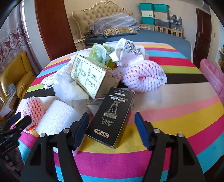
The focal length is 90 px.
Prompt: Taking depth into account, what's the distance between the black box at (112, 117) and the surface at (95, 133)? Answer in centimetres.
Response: About 2.9 cm.

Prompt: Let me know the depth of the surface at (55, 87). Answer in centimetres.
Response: Approximately 15.9 cm.

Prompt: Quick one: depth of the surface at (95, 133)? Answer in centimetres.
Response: Somewhere near 9.5 cm.

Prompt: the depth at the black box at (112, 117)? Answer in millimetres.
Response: 107 mm from the camera.

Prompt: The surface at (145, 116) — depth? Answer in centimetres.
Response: Depth: 13.7 cm.

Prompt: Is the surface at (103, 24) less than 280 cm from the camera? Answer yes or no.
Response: yes

